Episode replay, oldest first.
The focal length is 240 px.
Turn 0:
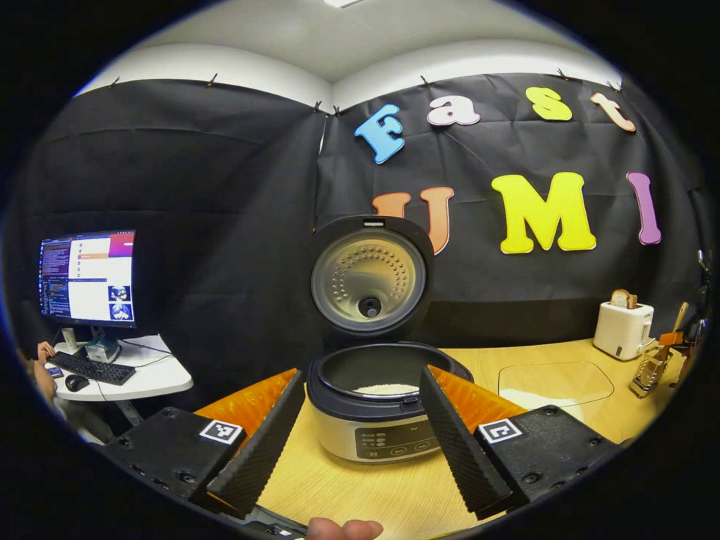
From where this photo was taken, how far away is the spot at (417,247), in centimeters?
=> About 38.8 cm.
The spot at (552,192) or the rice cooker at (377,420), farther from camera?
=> The spot at (552,192).
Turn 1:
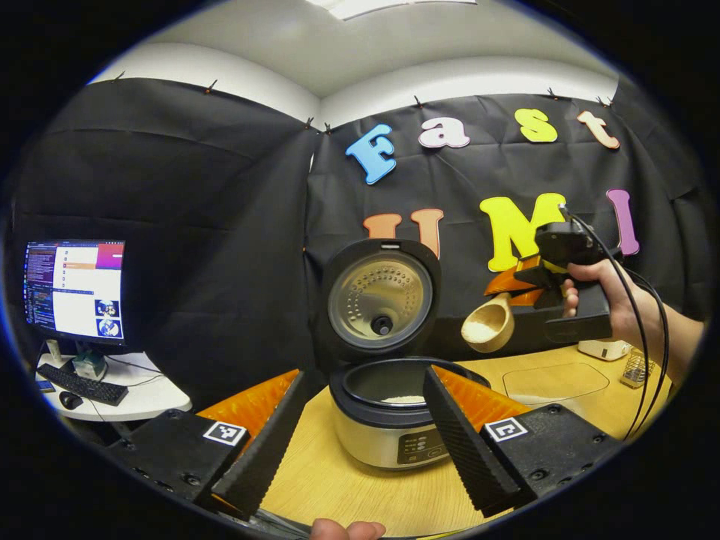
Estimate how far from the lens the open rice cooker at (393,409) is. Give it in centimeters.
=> About 25.2 cm.
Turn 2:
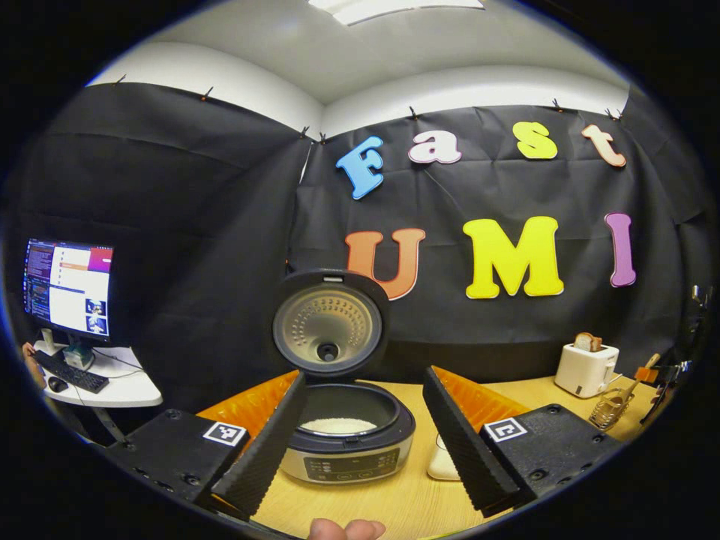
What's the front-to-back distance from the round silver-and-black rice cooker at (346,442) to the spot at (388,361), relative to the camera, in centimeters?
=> About 55.1 cm.
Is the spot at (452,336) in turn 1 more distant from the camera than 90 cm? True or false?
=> False.
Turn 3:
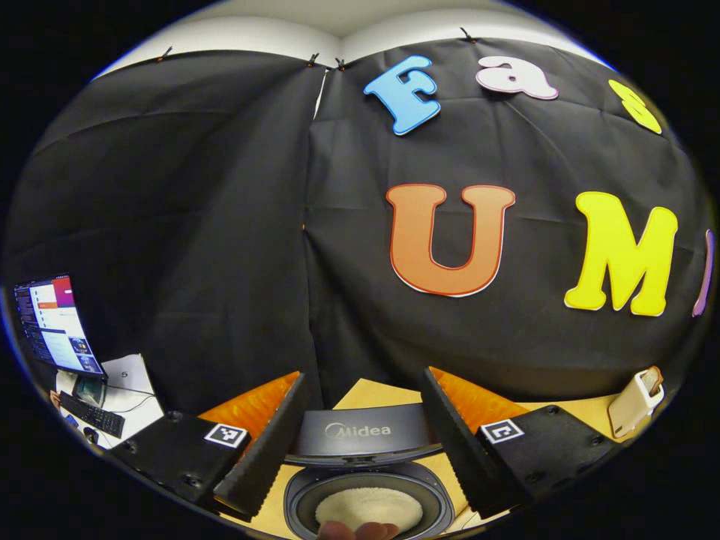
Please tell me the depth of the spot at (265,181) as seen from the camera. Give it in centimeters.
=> About 63.2 cm.
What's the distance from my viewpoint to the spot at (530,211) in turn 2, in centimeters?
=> About 61.5 cm.
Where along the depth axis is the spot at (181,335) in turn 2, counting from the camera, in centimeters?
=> About 67.7 cm.
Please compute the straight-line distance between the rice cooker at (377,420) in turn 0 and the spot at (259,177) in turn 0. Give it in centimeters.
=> About 99.3 cm.
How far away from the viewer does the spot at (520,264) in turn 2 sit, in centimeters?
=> About 62.2 cm.
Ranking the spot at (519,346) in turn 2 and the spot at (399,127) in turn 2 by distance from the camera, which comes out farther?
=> The spot at (399,127) in turn 2.
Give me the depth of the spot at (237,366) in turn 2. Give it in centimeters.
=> About 81.5 cm.
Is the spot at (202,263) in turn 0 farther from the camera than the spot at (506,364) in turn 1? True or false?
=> True.
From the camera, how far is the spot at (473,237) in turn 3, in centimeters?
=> About 48.8 cm.
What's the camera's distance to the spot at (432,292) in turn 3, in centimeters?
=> About 54.5 cm.
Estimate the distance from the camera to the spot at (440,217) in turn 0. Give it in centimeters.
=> About 76.6 cm.
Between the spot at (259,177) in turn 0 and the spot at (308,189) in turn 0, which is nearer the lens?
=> The spot at (259,177) in turn 0.
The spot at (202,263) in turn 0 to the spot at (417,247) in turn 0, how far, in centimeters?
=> About 75.7 cm.
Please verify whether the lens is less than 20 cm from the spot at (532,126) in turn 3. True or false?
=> False.
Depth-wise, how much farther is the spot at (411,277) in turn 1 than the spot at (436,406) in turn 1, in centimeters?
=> About 31.6 cm.
